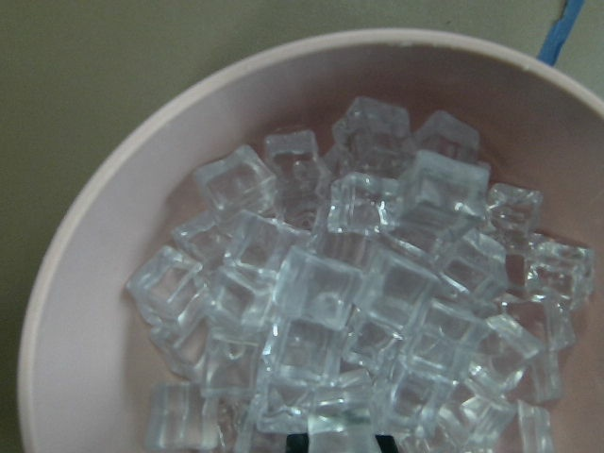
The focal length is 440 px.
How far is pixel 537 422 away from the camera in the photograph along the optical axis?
174 mm

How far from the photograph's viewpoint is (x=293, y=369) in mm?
157

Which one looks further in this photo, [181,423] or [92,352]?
[181,423]

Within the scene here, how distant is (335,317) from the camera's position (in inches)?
6.19

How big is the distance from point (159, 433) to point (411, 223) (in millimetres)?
123

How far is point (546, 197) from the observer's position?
0.535 feet

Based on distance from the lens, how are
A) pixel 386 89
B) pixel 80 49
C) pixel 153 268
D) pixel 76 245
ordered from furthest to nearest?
pixel 80 49 > pixel 153 268 > pixel 386 89 > pixel 76 245

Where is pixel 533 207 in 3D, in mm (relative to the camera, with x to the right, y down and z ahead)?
(87, -7, 165)

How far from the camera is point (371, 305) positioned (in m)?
0.157

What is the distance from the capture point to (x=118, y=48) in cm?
19.7

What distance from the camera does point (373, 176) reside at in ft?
0.493

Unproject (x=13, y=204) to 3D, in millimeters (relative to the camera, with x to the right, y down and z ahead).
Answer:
(-135, -10, 203)

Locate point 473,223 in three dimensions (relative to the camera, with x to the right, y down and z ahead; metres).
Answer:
(0.056, -0.001, 0.144)

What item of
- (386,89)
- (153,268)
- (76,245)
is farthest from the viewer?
(153,268)

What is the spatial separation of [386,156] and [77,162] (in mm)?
142

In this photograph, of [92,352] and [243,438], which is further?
[243,438]

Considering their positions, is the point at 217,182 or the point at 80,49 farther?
the point at 80,49

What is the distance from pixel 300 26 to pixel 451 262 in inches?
4.98

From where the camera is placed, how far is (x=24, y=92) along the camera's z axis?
19.6 centimetres

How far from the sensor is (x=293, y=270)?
0.158m

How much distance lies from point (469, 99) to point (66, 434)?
0.528 ft

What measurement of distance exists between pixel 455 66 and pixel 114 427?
0.532ft

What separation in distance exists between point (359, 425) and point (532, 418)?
0.081 m
